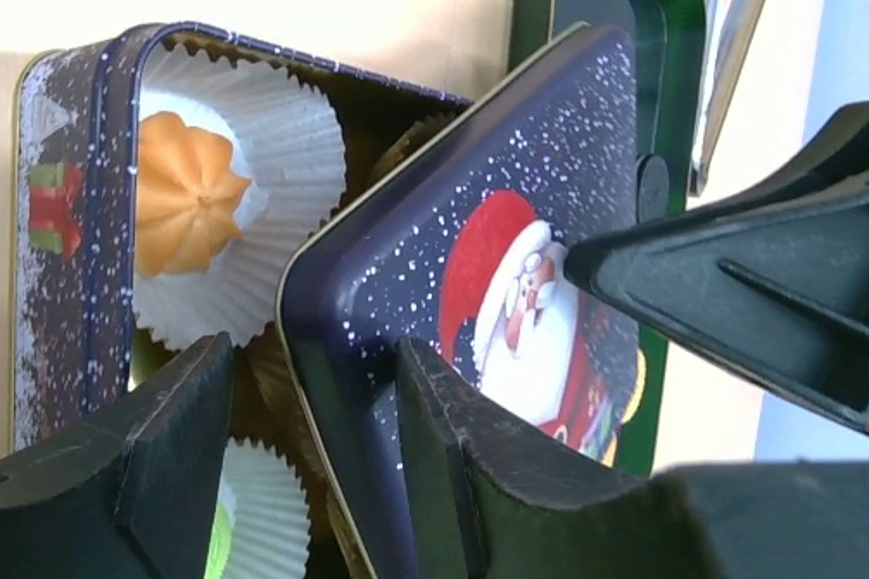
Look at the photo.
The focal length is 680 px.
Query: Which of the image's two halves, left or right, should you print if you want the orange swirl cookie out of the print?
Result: right
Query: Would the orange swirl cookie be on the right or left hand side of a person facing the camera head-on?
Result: right
